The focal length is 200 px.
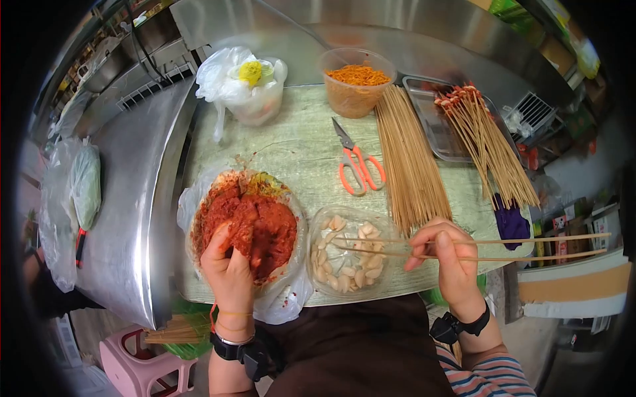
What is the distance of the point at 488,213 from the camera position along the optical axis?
1.321ft

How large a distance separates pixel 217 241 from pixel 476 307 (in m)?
0.34

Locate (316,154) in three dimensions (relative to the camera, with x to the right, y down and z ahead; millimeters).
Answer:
(-25, -119, 425)

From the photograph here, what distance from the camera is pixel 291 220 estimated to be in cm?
31.2

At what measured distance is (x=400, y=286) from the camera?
35.5 centimetres

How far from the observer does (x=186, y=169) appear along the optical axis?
0.41m

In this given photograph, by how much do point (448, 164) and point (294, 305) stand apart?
0.47m

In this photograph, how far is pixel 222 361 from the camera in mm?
205

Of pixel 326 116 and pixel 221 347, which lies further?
pixel 326 116

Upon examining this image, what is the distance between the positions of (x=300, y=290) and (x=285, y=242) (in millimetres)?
90

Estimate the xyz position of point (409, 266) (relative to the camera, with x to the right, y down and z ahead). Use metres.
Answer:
(0.100, 0.068, 0.227)

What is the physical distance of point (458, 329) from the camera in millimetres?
225

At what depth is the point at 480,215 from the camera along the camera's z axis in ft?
1.32

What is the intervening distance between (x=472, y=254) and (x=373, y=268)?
0.620 ft

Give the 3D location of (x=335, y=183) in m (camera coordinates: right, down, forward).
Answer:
(0.015, -0.053, 0.408)

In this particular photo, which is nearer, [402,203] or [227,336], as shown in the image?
[227,336]

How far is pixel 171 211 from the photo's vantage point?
1.093 ft

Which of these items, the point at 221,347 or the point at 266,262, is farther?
the point at 266,262

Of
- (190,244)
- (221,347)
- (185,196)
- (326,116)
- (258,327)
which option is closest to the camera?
(221,347)

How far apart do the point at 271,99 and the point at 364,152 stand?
0.782ft

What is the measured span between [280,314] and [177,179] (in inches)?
14.21

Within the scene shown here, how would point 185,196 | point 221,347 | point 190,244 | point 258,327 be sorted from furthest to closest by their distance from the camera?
point 258,327 > point 185,196 > point 190,244 > point 221,347

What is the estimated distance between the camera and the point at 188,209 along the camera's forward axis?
1.132 ft
